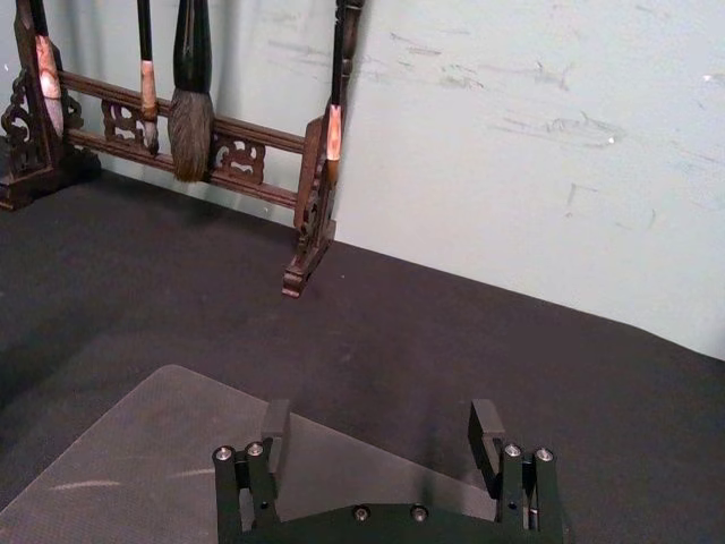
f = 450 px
shallower of the point at (193,256) and the point at (105,351): The point at (105,351).
the point at (112,261) → the point at (189,146) length: 4.2 inches.
range the point at (94,495) to the point at (624,380): 13.5 inches.
depth at the point at (493,170): 13.9 inches.
